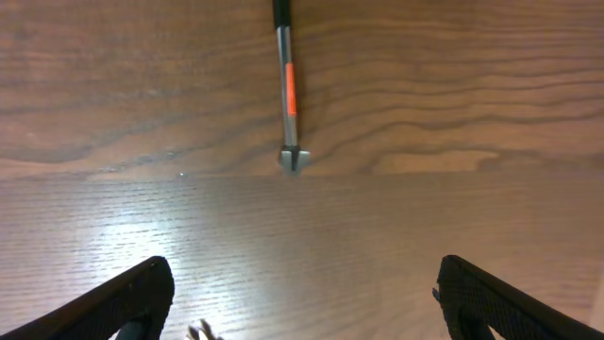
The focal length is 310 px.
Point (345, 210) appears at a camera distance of 26.6 cm.
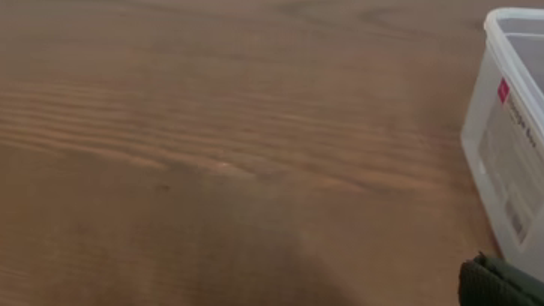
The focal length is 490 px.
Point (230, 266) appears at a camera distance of 28.2 cm.
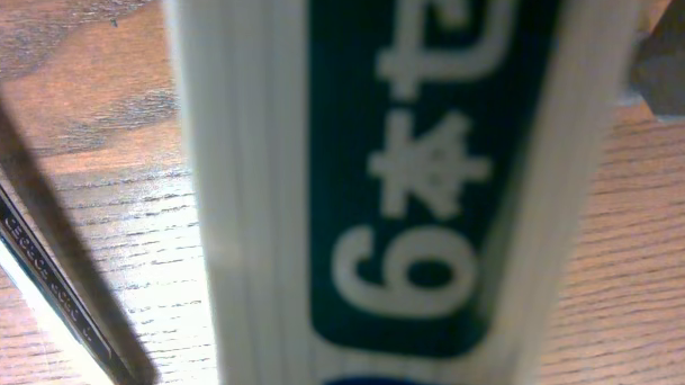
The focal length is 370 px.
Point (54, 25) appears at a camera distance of 8.1 cm.
